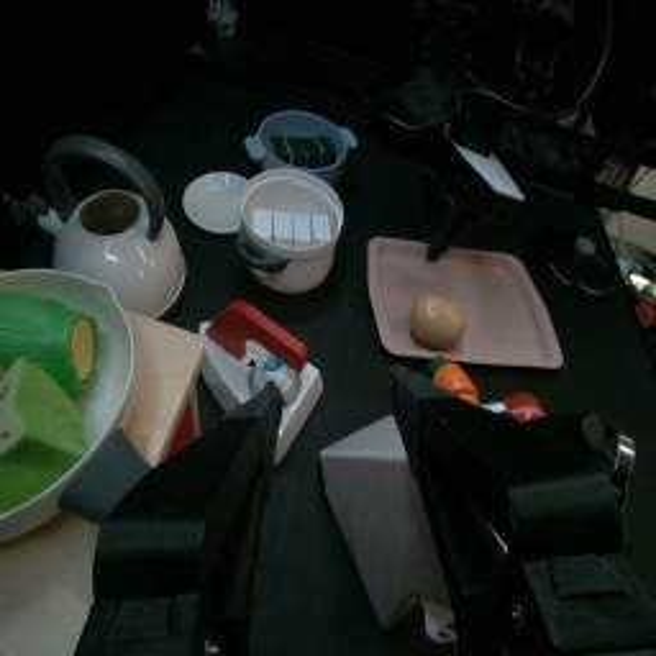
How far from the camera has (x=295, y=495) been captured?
329mm

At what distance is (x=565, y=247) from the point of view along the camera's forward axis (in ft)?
1.82

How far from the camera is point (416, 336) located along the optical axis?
0.42 metres

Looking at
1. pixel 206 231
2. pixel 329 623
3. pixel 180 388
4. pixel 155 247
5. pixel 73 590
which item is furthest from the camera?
pixel 206 231

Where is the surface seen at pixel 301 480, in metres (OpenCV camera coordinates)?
(-0.024, 0.094, 0.336)

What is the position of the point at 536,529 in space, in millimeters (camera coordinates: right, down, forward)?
(37, 27, 71)

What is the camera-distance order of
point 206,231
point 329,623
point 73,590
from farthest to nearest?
point 206,231, point 329,623, point 73,590

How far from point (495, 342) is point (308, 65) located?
55.7 cm

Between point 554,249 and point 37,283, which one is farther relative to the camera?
point 554,249

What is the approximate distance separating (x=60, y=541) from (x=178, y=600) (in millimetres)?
148

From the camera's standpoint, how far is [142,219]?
1.221 ft

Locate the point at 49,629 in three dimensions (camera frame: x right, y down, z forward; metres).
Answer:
(-0.114, 0.092, 0.163)

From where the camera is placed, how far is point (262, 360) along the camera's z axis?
34.0 cm

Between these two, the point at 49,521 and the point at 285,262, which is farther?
the point at 285,262

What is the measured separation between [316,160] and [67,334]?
0.40m

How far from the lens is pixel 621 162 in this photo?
0.78 meters

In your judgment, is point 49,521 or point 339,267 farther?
point 339,267

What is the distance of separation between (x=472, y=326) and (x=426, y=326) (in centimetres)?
8.1

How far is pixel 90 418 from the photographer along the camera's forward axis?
0.672 ft

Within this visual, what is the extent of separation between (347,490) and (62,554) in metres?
0.17

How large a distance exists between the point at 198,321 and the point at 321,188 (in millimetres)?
185

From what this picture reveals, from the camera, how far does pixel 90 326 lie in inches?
8.38

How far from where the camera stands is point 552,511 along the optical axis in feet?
0.24
